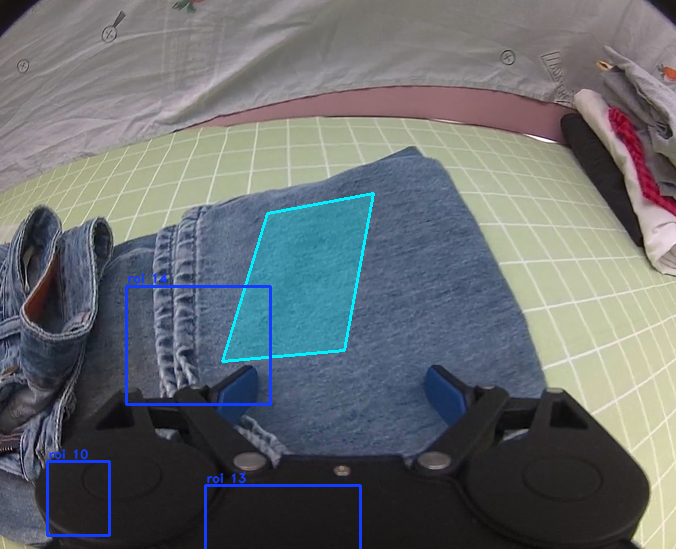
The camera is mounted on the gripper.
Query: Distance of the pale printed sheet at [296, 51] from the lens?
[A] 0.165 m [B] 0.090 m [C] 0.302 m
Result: [C] 0.302 m
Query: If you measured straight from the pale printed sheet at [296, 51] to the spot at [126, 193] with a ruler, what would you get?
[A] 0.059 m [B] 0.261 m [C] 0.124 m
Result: [B] 0.261 m
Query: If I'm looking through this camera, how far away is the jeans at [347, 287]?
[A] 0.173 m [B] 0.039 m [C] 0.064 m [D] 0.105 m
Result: [A] 0.173 m
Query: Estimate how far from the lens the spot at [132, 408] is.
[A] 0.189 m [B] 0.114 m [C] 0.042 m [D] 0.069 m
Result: [D] 0.069 m
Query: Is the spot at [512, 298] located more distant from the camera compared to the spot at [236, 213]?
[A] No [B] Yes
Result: [A] No
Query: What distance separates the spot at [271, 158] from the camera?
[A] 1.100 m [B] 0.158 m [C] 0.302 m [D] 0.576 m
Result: [C] 0.302 m
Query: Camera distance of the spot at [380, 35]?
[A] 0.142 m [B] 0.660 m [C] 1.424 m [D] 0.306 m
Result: [D] 0.306 m
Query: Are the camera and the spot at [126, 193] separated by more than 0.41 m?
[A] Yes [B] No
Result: [B] No
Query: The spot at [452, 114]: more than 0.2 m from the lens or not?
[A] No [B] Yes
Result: [B] Yes
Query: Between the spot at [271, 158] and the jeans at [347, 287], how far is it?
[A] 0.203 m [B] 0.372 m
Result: [A] 0.203 m
